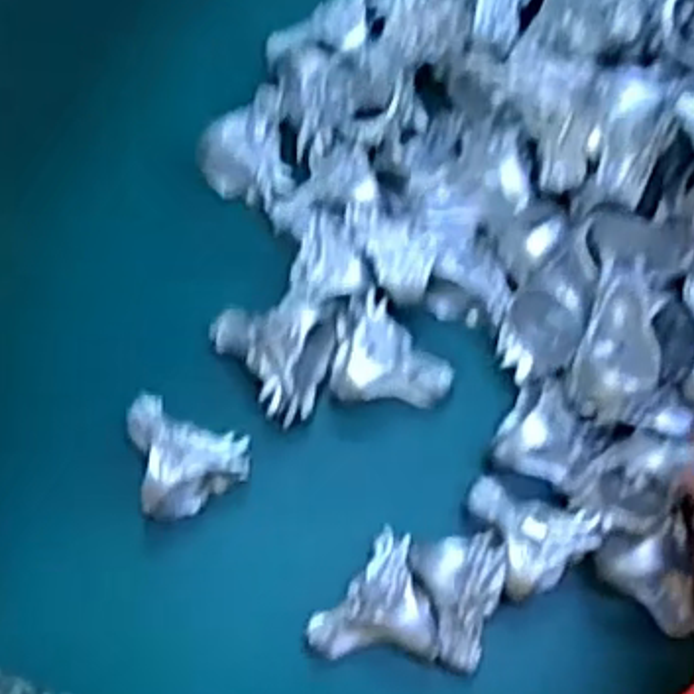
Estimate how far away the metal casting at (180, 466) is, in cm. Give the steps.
Endpoints: (157, 396), (157, 522)
True span ≈ 3.7 cm
Span in the image = 522 - 396 = 126 px
Focal length ≈ 1100 px
Distance = focal length × true span / span in the image = 1100 × 3.7 / 126 = 32.3 cm
